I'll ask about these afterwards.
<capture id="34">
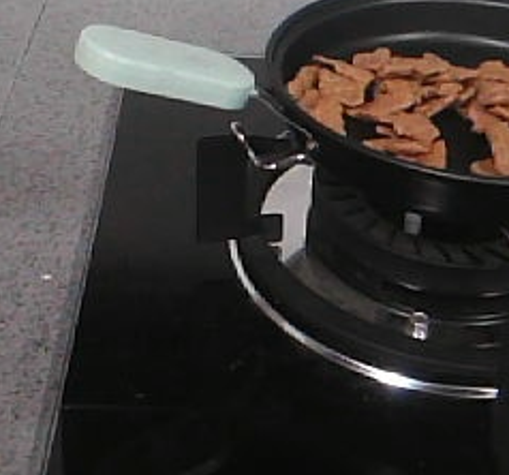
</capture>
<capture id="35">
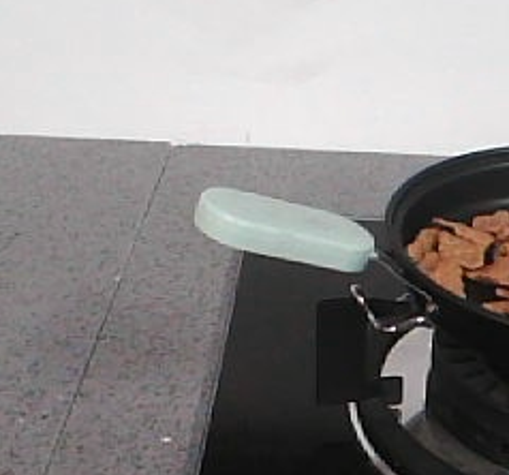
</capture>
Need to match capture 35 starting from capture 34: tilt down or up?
up
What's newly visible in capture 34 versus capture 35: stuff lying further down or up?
down
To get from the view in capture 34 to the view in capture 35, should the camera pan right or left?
left
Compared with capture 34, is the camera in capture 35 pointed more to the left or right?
left
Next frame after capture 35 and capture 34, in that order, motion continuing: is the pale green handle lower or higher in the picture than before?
higher
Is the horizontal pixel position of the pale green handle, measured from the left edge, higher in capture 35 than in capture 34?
yes
